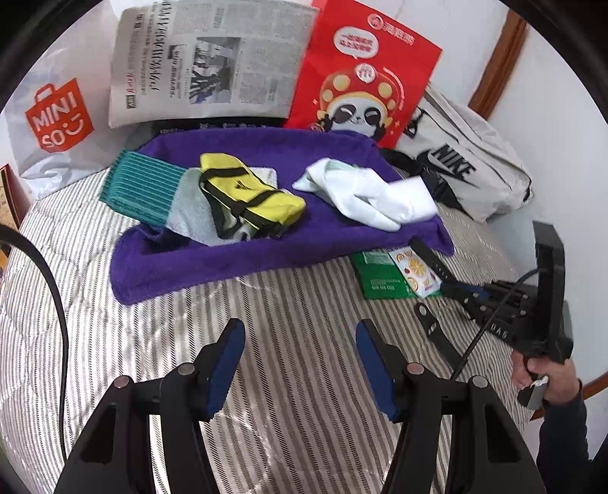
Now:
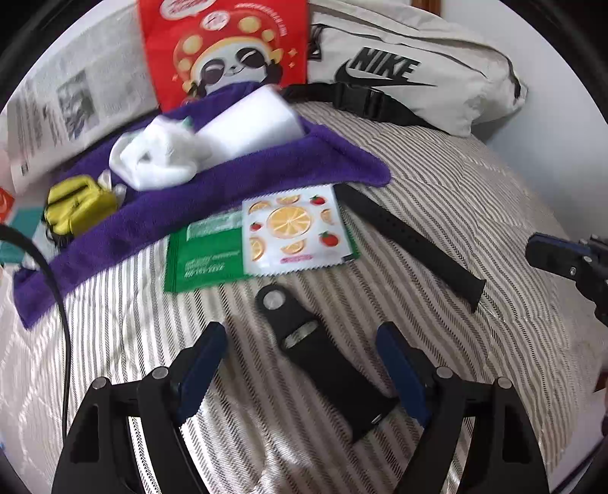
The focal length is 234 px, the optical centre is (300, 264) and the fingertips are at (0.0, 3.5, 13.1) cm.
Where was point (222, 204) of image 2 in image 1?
[387, 246]
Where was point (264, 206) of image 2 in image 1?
[405, 255]
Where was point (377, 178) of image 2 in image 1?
[448, 251]
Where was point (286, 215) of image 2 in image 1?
[414, 263]
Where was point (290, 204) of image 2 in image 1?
[411, 256]
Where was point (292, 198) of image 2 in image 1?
[409, 252]
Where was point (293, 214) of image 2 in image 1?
[416, 263]
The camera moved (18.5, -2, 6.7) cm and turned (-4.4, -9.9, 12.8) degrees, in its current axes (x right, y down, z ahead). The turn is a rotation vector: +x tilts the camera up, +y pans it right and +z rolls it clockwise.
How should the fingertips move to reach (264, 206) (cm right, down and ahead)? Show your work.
In image 1: (405, 255)
Lens distortion: too large to triangulate
Depth by eye ≈ 16.0 cm
Right of the camera = (x - centre x) · depth / focal length = (264 - 300) · 16.0 / 234 = -2.5 cm
Down from the camera = (y - centre y) · depth / focal length = (206 - 264) · 16.0 / 234 = -4.0 cm
From the fingertips = (right, down, depth) - fingertips = (-2.5, -4.0, 16.0) - (0.0, 3.5, 13.1) = (-2.5, -7.5, 2.9) cm
Would the fingertips close on that exact spot? no
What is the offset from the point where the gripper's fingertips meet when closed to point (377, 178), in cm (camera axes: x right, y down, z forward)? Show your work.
In image 1: (448, 251)
Lens distortion: too large to triangulate
Depth by eye ≈ 17.5 cm
Right of the camera ≈ 6.3 cm
Down from the camera ≈ -7.1 cm
From the fingertips = (right, down, depth) - fingertips = (6.3, -7.1, 17.5) - (0.0, 3.5, 13.1) = (6.3, -10.6, 4.4) cm
Would the fingertips close on that exact spot? no
